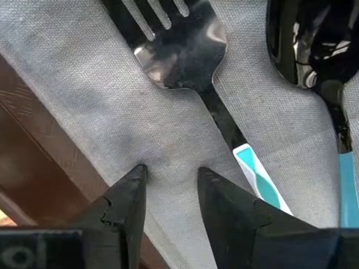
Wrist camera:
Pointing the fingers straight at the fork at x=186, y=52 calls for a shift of 0.1 centimeters to the right and 5.4 centimeters up.
